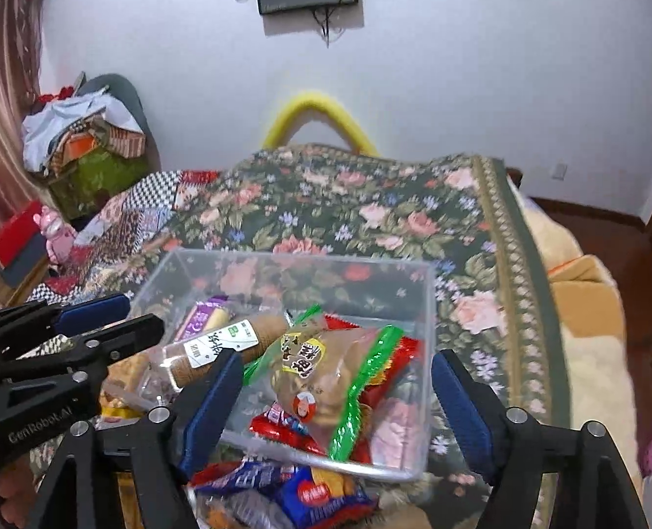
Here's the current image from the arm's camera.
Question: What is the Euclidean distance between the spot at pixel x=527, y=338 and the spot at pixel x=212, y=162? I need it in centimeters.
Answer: 158.1 cm.

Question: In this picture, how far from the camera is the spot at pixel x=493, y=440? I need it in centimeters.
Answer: 5.7 cm.

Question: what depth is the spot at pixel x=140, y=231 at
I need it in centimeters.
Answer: 79.2 cm.

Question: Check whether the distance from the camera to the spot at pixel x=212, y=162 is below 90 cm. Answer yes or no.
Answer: No.

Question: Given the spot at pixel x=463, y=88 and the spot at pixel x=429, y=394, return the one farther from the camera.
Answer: The spot at pixel x=463, y=88.

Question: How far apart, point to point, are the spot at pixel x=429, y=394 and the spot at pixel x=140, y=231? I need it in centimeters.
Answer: 91.0 cm.

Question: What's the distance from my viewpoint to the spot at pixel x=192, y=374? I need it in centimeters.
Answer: 20.8 cm.

